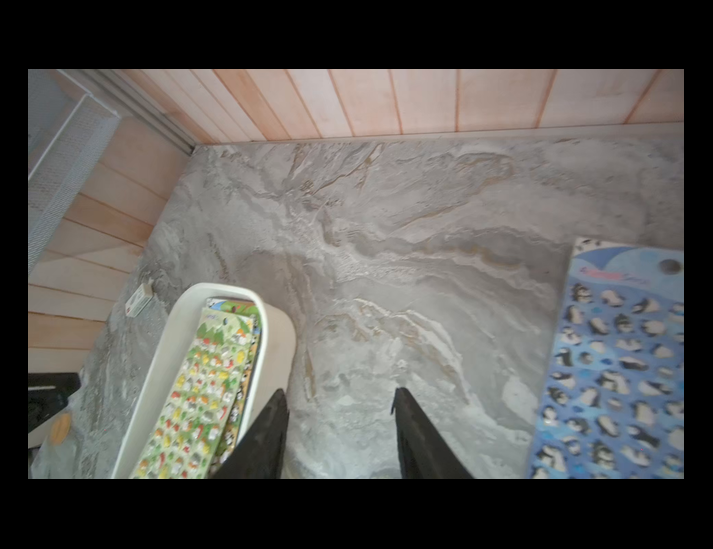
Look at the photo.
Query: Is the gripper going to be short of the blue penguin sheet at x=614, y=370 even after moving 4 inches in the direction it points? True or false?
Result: False.
